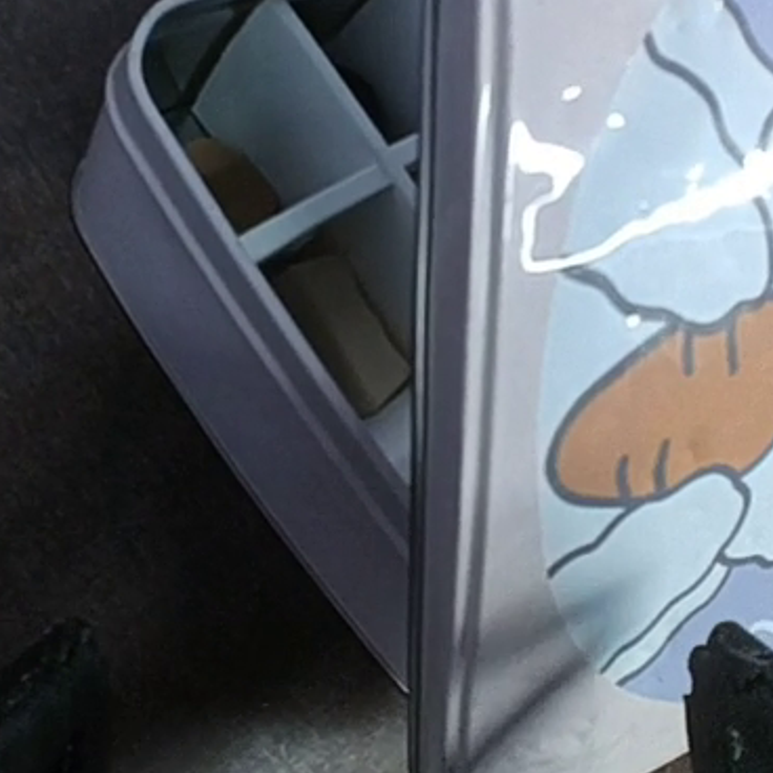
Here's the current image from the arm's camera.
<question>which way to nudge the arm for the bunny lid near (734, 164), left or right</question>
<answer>From what I can see, right.</answer>
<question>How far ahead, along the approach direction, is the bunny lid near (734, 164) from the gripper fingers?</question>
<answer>Looks like 1.0 inches.</answer>
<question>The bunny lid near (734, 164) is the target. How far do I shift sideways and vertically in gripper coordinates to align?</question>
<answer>Go 1.8 inches right and 2.7 inches up.</answer>
